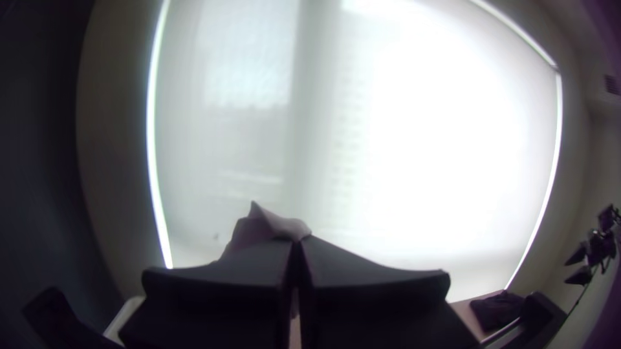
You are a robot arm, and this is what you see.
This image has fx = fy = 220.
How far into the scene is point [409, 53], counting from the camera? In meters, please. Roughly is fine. About 0.55 m
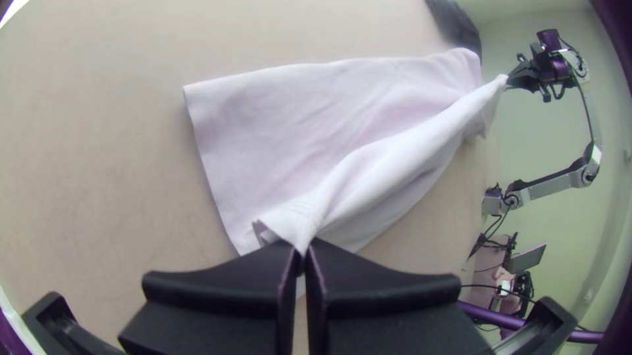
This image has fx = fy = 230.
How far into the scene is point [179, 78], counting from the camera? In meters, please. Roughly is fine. About 0.15 m
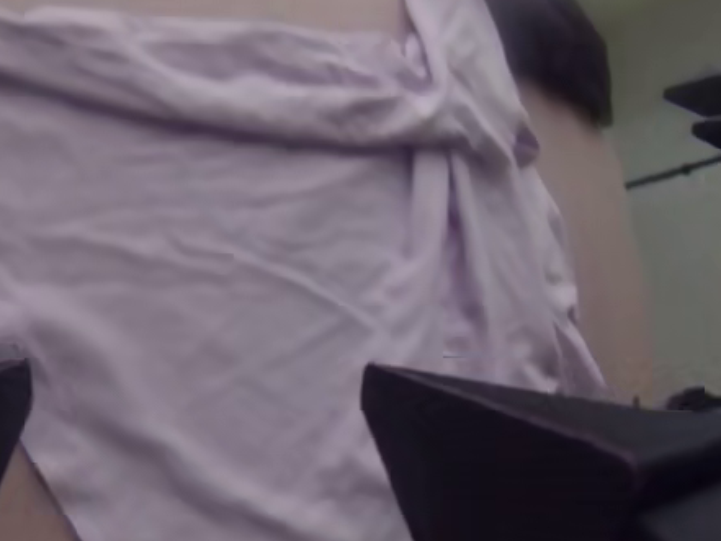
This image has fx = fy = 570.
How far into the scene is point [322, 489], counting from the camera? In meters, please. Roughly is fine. About 0.34 m
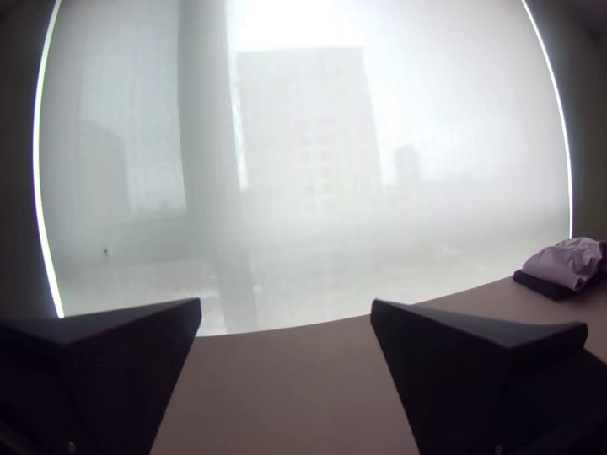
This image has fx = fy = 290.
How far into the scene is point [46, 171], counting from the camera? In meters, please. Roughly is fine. About 0.57 m
